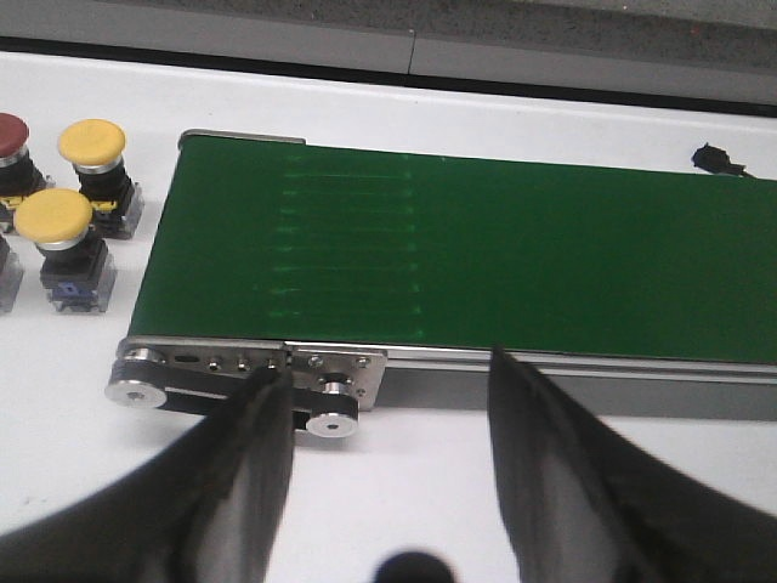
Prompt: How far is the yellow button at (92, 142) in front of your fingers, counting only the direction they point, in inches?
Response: About 10.9 in.

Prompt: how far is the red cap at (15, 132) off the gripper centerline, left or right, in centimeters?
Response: Should be 22.2 cm left.

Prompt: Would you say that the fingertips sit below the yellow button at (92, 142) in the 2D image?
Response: Yes.

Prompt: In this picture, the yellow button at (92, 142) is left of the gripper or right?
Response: That's left.

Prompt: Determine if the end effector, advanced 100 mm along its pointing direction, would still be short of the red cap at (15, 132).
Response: Yes.

